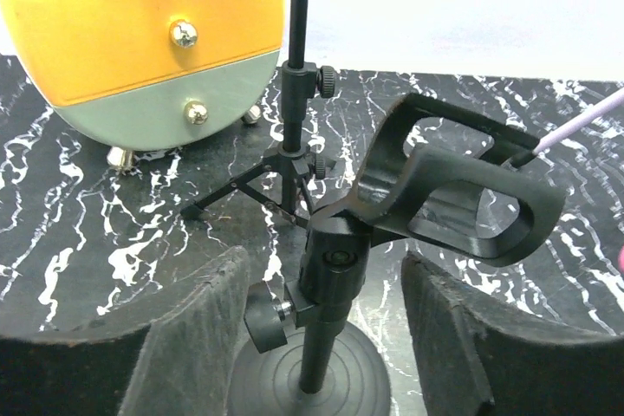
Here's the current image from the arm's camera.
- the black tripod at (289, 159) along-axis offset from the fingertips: 135 millimeters
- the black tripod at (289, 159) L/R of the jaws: left
